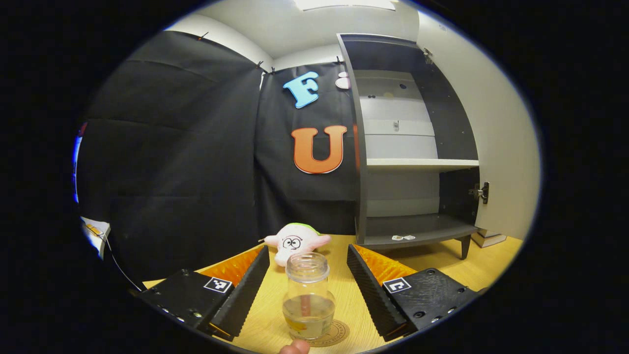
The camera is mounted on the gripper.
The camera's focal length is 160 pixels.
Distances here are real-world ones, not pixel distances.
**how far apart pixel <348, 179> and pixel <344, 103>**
505 mm

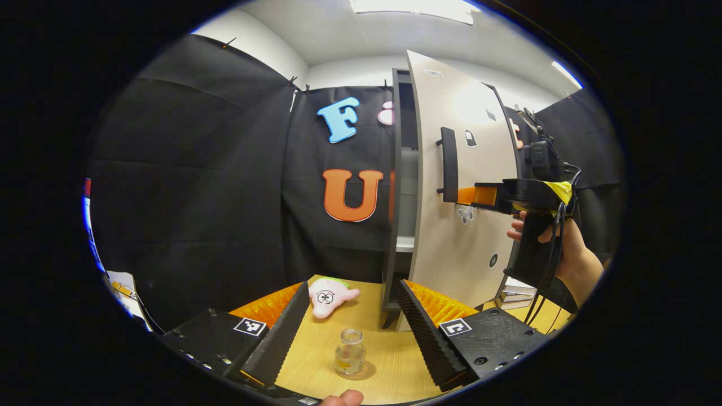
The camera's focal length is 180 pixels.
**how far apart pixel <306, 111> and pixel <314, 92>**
196 mm

